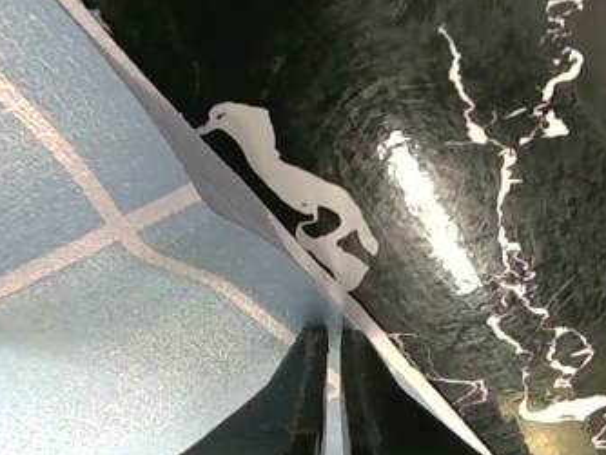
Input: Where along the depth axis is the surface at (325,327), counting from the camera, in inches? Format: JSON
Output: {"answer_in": 5.7}
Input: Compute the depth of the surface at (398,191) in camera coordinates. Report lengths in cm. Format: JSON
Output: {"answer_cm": 12.1}
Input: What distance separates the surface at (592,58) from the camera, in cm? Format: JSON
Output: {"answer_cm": 10.8}
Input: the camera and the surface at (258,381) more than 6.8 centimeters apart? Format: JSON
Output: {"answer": true}
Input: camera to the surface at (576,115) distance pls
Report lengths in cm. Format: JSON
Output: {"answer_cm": 11.5}
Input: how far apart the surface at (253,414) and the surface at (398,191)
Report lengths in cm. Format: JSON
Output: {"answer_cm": 4.6}
